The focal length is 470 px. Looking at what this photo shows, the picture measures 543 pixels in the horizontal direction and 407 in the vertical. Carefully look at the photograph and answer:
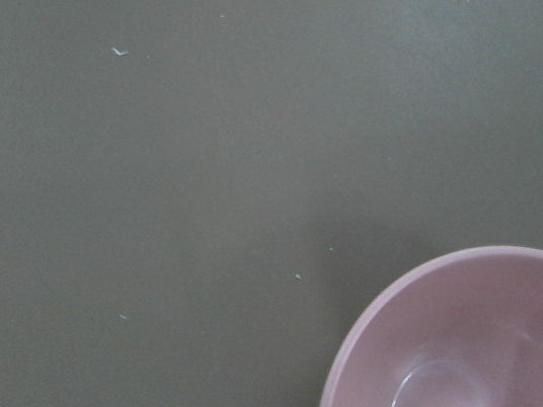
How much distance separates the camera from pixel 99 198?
20.7 cm

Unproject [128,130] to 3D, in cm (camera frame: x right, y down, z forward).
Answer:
(-6.5, -3.3, 21.5)

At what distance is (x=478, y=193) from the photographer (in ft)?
0.719

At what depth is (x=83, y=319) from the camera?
19.6 centimetres

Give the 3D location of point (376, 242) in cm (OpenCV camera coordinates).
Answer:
(4.7, 1.8, 21.1)

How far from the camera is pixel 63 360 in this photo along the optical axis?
191mm

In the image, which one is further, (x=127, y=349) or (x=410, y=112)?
(x=410, y=112)

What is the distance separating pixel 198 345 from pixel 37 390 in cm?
6.4

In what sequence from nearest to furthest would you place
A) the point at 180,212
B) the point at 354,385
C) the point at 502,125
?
1. the point at 354,385
2. the point at 180,212
3. the point at 502,125

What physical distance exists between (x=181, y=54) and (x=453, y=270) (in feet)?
0.509

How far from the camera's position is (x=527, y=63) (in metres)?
0.237

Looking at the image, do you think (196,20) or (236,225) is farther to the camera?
(196,20)

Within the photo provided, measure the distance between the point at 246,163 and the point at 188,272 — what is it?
5.5 cm

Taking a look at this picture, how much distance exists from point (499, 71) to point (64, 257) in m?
0.224

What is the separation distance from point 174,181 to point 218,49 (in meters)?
0.069

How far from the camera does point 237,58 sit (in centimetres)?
22.6

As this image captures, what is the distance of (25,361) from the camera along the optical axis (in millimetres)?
190

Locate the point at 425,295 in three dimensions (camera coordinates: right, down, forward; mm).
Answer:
(60, 36, 182)

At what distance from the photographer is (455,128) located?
0.741 feet

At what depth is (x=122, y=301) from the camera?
19.8 cm

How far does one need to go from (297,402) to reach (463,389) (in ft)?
0.230

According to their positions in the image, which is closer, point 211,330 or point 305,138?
point 211,330

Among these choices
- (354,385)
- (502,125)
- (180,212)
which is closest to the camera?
(354,385)
